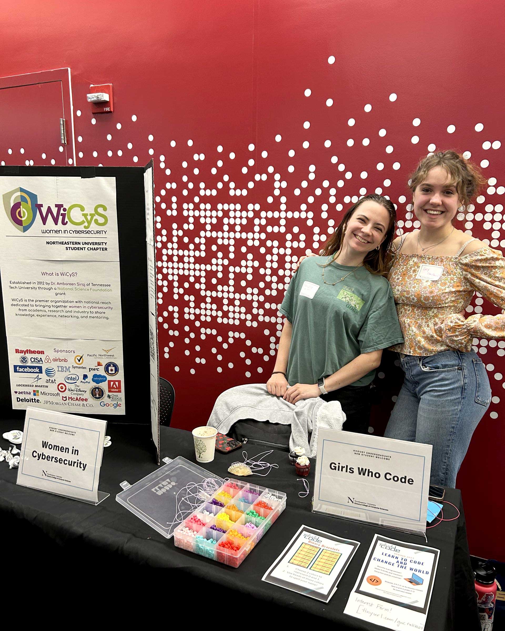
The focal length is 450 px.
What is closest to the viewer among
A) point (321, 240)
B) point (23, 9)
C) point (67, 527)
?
point (67, 527)

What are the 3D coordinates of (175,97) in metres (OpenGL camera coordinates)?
(-0.46, 1.30, -2.71)

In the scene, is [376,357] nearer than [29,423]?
No

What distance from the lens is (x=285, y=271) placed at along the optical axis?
2570mm

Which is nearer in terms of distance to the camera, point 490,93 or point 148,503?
point 148,503

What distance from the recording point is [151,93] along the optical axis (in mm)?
2779

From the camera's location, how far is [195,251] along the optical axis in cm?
285

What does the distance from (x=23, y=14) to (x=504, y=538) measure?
14.2ft

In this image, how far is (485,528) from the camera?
2305 mm

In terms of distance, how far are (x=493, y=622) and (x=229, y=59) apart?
3003 millimetres

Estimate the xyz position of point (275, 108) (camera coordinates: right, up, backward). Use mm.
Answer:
(122, 1111, -2436)

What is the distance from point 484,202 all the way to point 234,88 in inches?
57.3

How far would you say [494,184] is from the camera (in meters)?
2.03

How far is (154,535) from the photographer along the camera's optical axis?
3.67ft

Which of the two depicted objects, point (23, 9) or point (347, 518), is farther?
point (23, 9)

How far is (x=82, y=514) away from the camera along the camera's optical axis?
3.93 feet

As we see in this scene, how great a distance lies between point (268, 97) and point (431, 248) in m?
1.23

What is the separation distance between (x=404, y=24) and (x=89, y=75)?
6.50 ft

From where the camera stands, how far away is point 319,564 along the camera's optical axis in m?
1.01

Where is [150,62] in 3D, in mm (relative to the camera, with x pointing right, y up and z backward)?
(-619, 1530, -2738)

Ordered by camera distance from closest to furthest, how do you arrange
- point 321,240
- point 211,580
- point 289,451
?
point 211,580 < point 289,451 < point 321,240

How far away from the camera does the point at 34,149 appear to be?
3.20 meters

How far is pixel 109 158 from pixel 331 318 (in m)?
1.93
